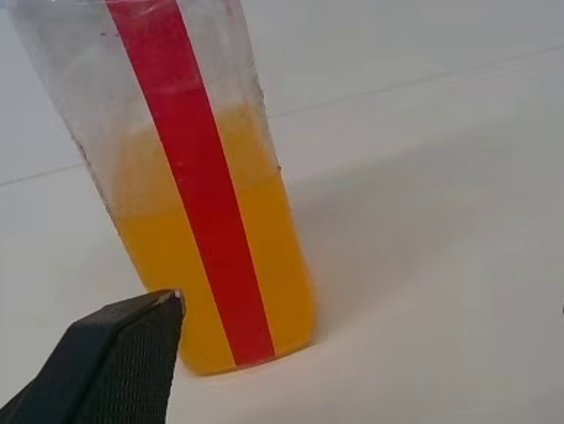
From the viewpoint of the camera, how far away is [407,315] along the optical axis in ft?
0.553

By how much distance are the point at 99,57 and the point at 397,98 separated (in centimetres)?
18.0

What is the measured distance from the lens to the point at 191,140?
13.2cm

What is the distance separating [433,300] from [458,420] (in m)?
0.045

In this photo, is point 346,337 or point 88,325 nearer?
point 88,325

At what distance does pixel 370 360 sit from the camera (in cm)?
15.7

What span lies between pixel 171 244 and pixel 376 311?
67 mm

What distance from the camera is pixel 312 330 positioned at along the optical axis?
17.1cm

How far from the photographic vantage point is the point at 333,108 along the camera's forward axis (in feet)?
0.909

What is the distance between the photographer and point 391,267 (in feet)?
0.610

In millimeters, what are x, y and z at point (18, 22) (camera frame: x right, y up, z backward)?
(-51, 37, -118)

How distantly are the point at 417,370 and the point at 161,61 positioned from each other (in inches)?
3.93

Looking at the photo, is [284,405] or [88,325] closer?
[88,325]

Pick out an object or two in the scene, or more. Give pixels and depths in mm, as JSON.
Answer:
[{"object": "bottle", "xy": [175, 156], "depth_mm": 133}]

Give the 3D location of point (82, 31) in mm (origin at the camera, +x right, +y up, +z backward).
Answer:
(-39, 35, -118)

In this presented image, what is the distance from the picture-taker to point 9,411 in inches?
2.55

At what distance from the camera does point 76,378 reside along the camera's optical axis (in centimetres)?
6.8

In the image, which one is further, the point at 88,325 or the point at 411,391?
the point at 411,391
